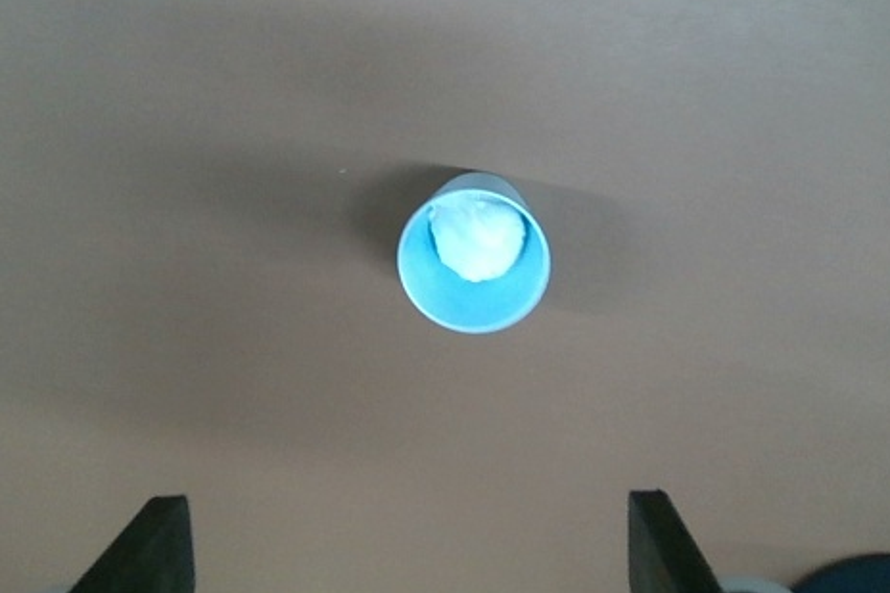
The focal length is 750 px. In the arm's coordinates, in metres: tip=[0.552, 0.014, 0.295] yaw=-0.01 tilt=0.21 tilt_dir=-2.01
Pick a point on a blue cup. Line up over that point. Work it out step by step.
Blue cup: at (463, 306)
Where the gripper would land: (478, 194)
Offset right in the image: about -0.006 m
Offset up in the image: about -0.055 m
Image right, in the arm's axes = (cos(yaw), sin(yaw)) = (cos(-0.01), sin(-0.01)) = (1.000, -0.010)
Image up, in the arm's axes = (-sin(yaw), cos(yaw)) = (0.010, 1.000)
Move = offset right * image right + offset up * image up = -0.006 * (1.000, -0.010) + (-0.055) * (0.010, 1.000) = (-0.007, -0.055) m
New position = tip + move = (0.552, 0.014) + (-0.007, -0.055) = (0.545, -0.041) m
Distance to move = sqrt((-0.007)^2 + (-0.055)^2) = 0.055 m
Lined up before the move (within 0.02 m)? 0.055 >= 0.02, so no
